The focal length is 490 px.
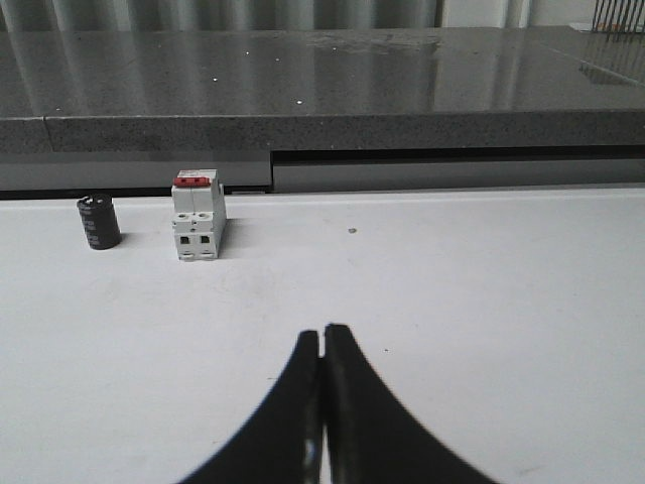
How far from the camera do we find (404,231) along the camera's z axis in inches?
19.97

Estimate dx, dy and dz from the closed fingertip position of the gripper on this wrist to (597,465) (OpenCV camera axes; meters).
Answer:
(0.151, 0.099, 0.161)

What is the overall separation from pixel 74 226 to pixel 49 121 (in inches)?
4.41

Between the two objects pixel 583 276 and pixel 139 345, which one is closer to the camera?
pixel 139 345

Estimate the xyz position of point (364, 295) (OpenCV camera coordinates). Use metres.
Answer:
(0.038, 0.055, 0.413)

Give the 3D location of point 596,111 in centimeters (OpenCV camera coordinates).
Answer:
(29.4, -12.6, 53.1)

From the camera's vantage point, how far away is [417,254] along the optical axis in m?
0.47

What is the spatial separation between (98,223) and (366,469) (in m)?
0.46

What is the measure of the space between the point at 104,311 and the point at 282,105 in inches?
11.48

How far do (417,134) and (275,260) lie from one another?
0.697 feet

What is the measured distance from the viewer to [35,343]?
0.37 metres

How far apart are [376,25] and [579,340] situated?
0.94m

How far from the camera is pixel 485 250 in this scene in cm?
47.4

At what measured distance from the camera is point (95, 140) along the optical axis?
533mm

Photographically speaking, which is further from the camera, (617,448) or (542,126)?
(542,126)

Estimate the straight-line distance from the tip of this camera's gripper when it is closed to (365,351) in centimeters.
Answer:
24.9

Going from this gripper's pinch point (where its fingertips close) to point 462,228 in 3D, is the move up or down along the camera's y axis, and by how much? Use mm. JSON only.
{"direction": "up", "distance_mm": 34}

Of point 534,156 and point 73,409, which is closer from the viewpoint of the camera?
point 73,409

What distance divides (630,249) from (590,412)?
229 millimetres

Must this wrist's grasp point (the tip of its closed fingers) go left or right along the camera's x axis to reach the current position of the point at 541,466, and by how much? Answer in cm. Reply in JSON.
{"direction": "right", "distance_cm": 12.0}

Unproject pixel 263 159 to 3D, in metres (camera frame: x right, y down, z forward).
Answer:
(-0.064, -0.081, 0.570)

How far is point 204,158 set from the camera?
56.2cm

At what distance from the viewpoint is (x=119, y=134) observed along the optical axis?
530 mm

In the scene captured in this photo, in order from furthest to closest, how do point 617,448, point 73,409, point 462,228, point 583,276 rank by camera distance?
1. point 462,228
2. point 583,276
3. point 73,409
4. point 617,448

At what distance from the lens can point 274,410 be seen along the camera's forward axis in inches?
3.10

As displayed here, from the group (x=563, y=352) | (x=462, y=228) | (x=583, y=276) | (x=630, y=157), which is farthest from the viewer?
(x=630, y=157)

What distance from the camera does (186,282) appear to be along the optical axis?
432 mm
